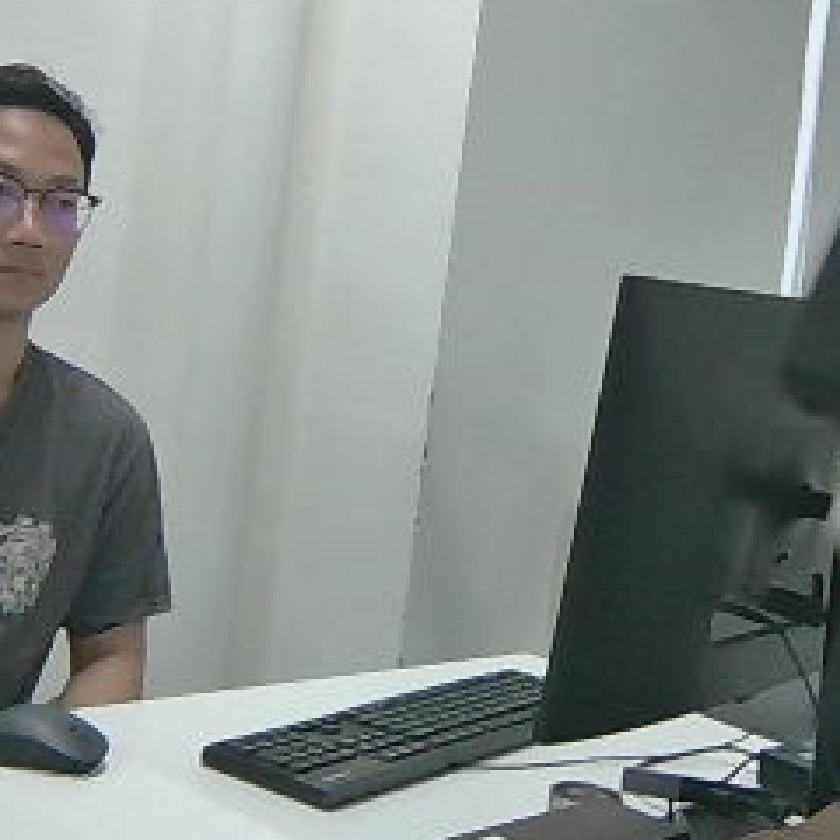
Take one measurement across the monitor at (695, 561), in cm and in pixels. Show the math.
True span: about 30.8 cm
Endpoints: (676, 711), (732, 292)
Apparent span = sqrt((732 - 676)^2 + (711 - 292)^2) = 423 px
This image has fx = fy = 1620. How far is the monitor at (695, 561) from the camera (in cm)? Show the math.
Depth = focal length * true span / apparent span = 1620 * 30.8 / 423 = 118.0 cm
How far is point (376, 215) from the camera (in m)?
2.454
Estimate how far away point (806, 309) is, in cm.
22.5
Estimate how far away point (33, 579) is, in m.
1.661
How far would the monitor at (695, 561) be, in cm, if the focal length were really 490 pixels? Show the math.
Depth = focal length * true span / apparent span = 490 * 30.8 / 423 = 35.7 cm
